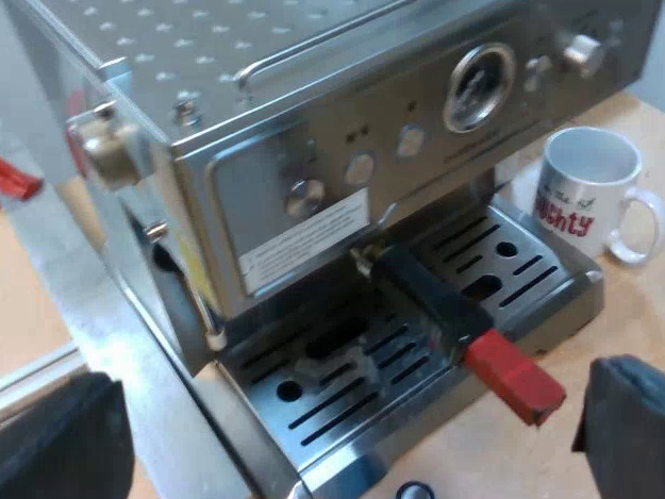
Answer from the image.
What is the depth value of the white mug at 593,194? 0.541 metres.
From where this photo was taken, how far away is the steel espresso machine at 313,156? 0.268 metres.
How far is the steel espresso machine at 313,156 located from the white mug at 593,194? 0.354 metres.
How far does the drip tray at 420,358 lie from the point of view of this shot? 0.474 metres.
the depth at the spot at 465,180? 0.350 metres.
how far is the drip tray at 420,358 from the spot at 471,237 in real life 0.132 metres.
Tell me how far into the scene the spot at 543,81 sits, measured from the camera. 0.343 metres.
What's the range from the camera to the spot at 653,411? 0.095 metres.
